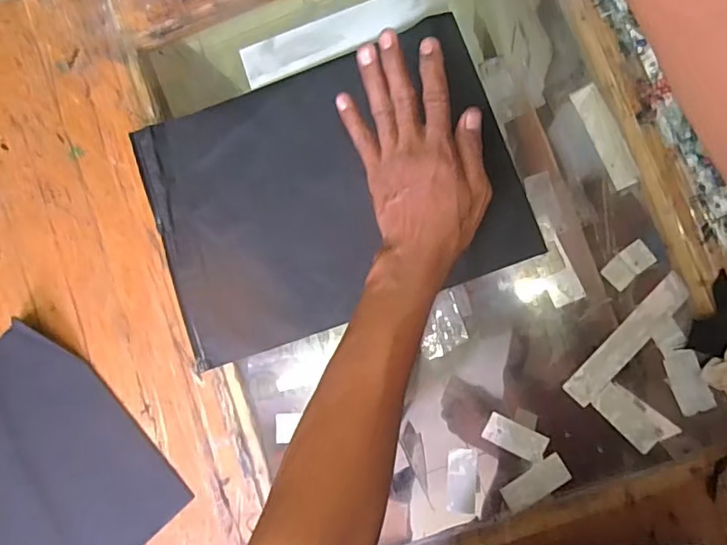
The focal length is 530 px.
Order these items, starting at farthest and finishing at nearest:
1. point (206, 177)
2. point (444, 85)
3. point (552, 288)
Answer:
point (206, 177) → point (552, 288) → point (444, 85)

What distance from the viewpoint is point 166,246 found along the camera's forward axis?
1.768 feet

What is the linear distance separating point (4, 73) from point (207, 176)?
0.838 ft

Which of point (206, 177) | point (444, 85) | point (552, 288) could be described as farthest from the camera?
point (206, 177)

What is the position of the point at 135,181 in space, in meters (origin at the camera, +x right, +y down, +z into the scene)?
(-0.226, -0.095, 0.542)

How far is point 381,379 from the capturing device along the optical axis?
374 mm

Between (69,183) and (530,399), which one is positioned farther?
(69,183)

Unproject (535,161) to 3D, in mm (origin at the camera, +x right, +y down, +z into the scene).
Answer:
(164, -106, 478)

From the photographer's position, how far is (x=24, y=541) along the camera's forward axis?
55.8cm

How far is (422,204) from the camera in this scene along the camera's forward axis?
1.316 ft

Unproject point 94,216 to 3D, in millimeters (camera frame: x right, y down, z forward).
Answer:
(-270, -62, 556)

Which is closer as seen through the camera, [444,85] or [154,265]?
[444,85]

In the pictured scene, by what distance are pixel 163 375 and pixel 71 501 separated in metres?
0.148

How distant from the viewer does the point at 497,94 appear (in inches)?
18.81

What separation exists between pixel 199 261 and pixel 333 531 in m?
0.294

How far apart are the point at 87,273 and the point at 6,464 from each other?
19.6 centimetres

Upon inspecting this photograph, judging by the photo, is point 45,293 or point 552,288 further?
point 45,293

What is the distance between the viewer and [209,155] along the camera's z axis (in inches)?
20.78

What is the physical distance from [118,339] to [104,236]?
0.104 metres

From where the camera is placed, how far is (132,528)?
1.801 feet

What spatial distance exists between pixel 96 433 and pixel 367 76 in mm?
436

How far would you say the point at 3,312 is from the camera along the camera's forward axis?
565mm

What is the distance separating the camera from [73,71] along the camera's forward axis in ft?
1.820
